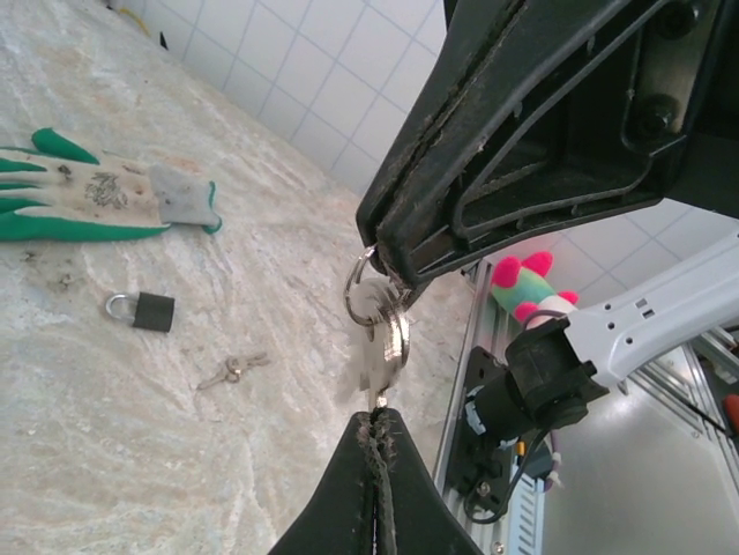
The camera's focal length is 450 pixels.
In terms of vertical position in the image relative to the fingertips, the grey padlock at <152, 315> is further up.
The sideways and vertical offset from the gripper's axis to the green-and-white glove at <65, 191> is 26.3 cm left and 3.7 cm down.
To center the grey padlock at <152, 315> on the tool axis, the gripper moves 17.8 cm left and 12.1 cm down.
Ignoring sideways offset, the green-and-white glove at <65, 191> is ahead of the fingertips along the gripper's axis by 30.6 cm.
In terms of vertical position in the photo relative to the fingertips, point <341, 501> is further down.
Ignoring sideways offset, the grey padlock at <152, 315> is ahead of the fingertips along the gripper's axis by 24.2 cm.
